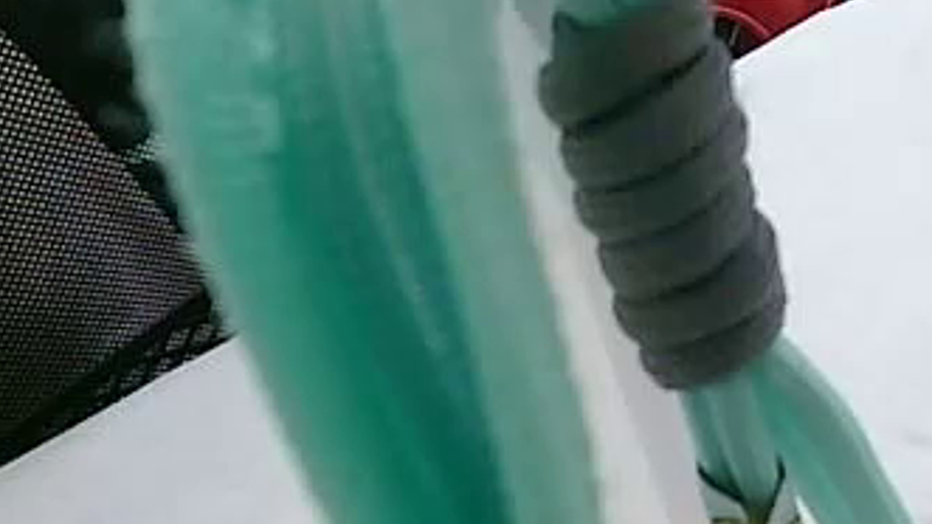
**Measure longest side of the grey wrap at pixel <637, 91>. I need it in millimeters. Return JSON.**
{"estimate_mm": 35}

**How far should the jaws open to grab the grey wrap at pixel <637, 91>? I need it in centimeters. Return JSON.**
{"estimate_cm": 1.6}

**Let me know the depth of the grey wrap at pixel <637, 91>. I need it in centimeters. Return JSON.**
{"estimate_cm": 10.9}

